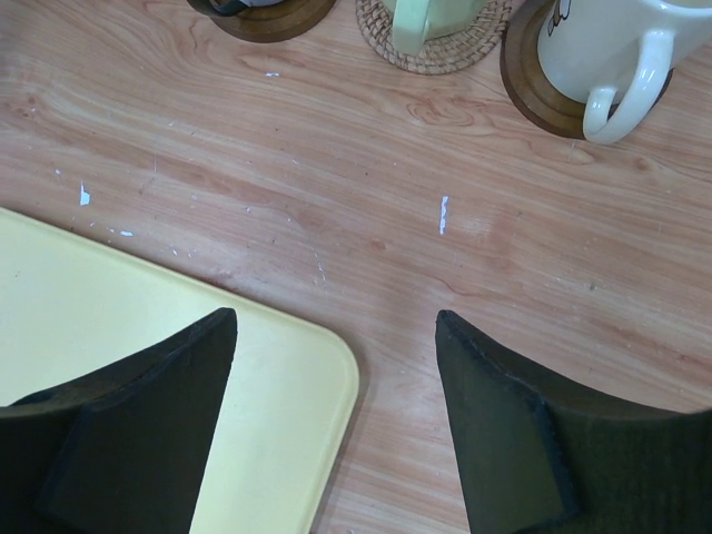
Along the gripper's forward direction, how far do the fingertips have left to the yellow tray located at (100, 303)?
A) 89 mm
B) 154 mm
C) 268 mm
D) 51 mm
A
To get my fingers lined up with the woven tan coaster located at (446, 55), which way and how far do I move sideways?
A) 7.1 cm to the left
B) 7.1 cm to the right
B
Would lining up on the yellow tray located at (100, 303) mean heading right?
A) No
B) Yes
A
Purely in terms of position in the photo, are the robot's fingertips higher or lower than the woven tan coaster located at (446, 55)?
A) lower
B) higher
A
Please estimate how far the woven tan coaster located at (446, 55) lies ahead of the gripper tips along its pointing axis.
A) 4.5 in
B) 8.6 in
B
